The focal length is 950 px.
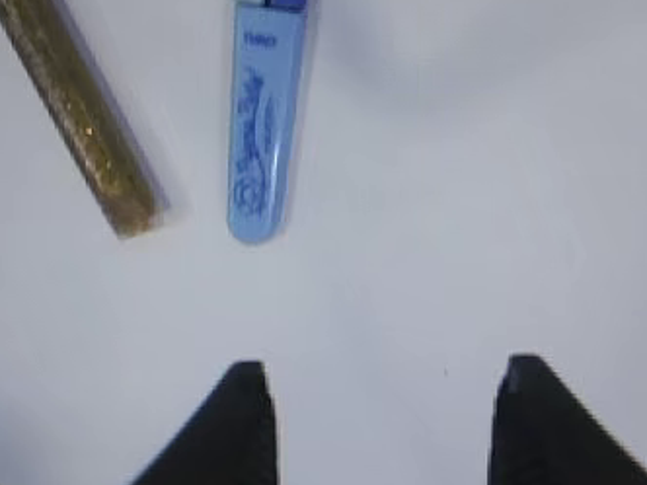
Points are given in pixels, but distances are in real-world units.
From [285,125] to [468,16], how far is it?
56 millimetres

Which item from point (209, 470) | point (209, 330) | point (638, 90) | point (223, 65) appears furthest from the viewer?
point (209, 330)

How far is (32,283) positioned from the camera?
0.975 ft

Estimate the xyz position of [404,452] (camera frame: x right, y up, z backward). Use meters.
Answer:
(0.024, -0.063, -0.289)

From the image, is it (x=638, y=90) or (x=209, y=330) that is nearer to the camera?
(x=638, y=90)

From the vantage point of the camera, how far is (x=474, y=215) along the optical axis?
0.845 ft

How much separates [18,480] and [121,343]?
0.07 m

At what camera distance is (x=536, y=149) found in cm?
24.7

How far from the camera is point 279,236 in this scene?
0.896 feet

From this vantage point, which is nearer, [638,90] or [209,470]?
[209,470]

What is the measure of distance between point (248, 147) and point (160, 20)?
4.2 centimetres

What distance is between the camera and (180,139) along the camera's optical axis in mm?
270

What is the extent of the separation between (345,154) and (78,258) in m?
0.09

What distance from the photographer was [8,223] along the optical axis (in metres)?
0.29

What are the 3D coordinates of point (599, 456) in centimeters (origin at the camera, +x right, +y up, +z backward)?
(2.6, -2.0, -9.1)

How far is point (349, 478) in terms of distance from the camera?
11.66 inches

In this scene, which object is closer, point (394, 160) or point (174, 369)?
point (394, 160)

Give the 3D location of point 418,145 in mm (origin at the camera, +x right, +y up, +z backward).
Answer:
(25, 26, -254)

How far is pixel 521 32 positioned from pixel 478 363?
95 millimetres

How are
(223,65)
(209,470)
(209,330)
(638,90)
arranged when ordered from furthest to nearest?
(209,330) → (223,65) → (638,90) → (209,470)

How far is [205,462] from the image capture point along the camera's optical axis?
0.305 feet

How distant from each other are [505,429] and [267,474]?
2.7 centimetres

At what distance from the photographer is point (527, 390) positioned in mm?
105
